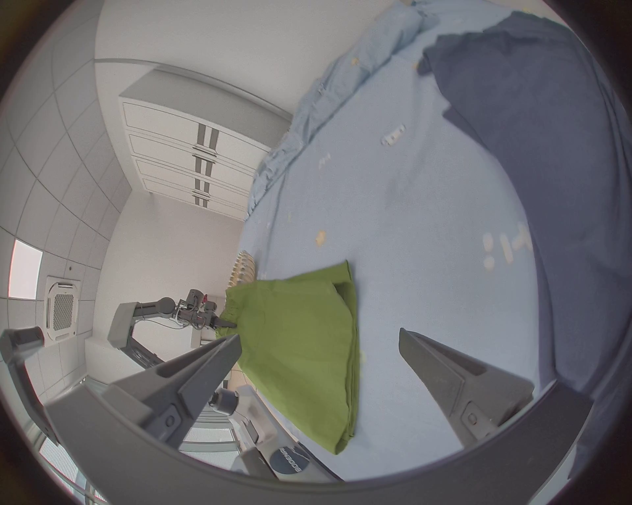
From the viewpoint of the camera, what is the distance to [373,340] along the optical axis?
19.4cm

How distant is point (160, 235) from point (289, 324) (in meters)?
3.84

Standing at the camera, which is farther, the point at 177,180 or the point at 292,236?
the point at 177,180

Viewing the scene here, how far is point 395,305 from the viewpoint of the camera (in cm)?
18.6

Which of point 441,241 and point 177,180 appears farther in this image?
point 177,180

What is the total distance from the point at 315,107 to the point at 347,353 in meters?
0.76

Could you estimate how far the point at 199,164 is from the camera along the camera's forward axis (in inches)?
56.42

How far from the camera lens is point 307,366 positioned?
0.26 metres

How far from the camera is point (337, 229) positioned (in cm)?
31.7

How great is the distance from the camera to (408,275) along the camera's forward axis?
0.596 feet

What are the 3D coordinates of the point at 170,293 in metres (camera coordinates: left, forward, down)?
(2.829, 2.653, 0.778)

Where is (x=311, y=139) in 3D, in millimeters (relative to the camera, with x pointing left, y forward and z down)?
(13, 590, -441)

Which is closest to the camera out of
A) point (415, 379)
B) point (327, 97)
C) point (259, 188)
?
point (415, 379)

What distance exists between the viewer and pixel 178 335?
8.129ft

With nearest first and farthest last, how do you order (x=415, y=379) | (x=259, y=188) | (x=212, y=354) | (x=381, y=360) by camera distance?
(x=212, y=354)
(x=415, y=379)
(x=381, y=360)
(x=259, y=188)

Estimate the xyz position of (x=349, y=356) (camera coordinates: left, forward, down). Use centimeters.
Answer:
(-4.7, 20.7, 14.1)

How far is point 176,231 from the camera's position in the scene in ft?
9.26

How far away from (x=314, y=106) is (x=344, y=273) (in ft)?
2.13

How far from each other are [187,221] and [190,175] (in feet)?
5.99

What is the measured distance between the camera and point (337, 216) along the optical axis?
328 mm

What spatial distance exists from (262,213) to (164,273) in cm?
320.6

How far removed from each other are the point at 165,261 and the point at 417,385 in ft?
12.97

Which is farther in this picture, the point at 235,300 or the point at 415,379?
the point at 235,300
